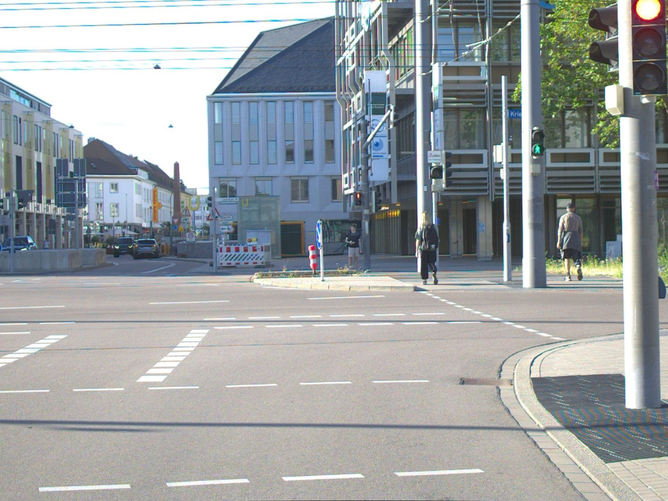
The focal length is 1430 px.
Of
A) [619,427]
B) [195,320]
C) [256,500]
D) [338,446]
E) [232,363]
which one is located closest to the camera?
[256,500]

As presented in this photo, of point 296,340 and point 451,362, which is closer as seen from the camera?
point 451,362

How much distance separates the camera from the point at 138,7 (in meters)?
34.0

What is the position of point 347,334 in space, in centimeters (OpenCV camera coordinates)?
(18, 114, 1959)

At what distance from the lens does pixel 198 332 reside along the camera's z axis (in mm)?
19696

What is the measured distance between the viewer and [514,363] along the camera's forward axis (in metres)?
15.4

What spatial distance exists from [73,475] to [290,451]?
5.08 ft

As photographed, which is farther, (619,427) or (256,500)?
(619,427)

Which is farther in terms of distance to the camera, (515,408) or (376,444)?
(515,408)

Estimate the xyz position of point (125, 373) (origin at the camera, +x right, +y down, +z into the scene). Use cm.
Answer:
(-211, 123, 1449)

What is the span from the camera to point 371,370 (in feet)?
48.1

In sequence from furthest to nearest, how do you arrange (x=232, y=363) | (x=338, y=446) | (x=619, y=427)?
(x=232, y=363) > (x=619, y=427) > (x=338, y=446)

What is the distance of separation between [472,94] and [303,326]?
47177 millimetres

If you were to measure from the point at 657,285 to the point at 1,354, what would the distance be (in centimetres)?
1656

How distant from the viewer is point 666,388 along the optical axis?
1292 centimetres

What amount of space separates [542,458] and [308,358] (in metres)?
6.89

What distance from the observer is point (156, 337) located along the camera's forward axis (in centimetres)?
1908

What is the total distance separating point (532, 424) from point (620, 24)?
49.6 m

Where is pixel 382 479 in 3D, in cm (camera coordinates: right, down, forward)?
(29, 136, 852)

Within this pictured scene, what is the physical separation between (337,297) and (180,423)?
53.4ft

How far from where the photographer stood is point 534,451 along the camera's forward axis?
953cm

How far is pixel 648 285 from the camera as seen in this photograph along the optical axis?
29670 mm

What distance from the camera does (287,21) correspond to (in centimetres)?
3718
